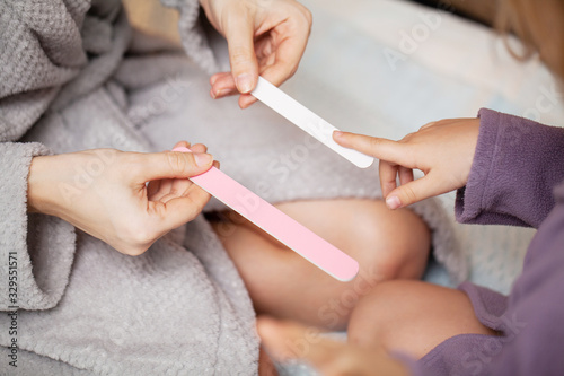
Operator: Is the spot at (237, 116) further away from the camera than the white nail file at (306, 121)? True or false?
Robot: true
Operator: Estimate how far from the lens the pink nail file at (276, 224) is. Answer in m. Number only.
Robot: 0.587
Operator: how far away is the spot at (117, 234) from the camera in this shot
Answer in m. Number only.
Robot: 0.583
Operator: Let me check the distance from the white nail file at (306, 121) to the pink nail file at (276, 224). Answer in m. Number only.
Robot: 0.091
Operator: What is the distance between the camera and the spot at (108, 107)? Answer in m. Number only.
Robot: 0.710
